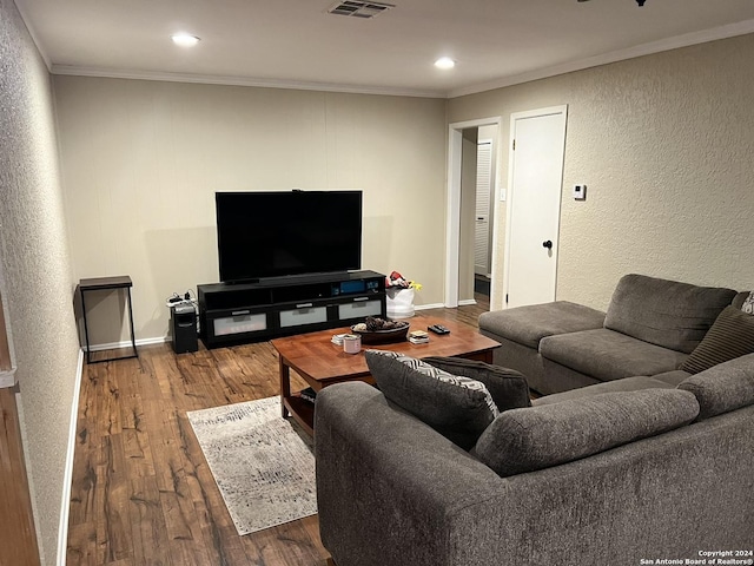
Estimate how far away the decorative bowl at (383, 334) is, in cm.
343.4
